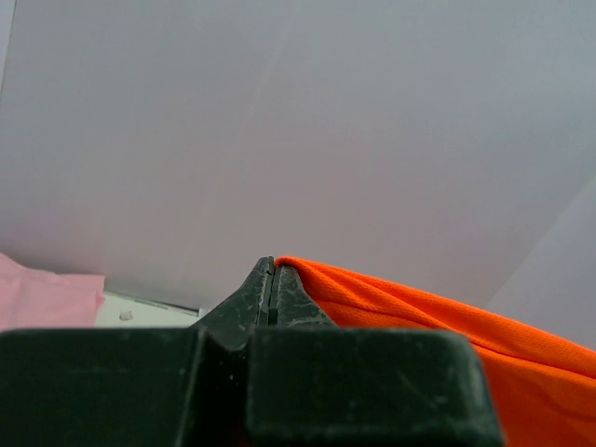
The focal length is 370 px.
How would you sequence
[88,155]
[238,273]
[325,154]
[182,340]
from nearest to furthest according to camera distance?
1. [182,340]
2. [88,155]
3. [325,154]
4. [238,273]

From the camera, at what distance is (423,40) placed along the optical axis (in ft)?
2.23

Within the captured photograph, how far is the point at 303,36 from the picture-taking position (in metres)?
0.64

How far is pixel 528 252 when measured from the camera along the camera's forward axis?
0.99 metres

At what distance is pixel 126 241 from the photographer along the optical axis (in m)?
0.76

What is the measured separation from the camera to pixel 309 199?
79.2 cm

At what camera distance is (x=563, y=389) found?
0.16 m

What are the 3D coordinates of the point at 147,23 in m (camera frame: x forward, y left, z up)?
(0.581, 0.230, 0.326)

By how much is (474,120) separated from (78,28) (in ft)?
2.48

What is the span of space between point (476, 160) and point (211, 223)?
23.82 inches

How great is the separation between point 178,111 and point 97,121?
139 mm

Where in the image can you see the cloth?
(419, 312)

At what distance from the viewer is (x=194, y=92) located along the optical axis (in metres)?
0.65

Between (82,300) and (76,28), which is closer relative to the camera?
(76,28)

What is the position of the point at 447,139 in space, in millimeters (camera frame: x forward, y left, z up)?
(783, -337, 189)

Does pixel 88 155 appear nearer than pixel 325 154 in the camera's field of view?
Yes

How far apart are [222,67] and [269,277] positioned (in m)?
0.60

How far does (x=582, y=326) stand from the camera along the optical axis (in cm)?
81.4
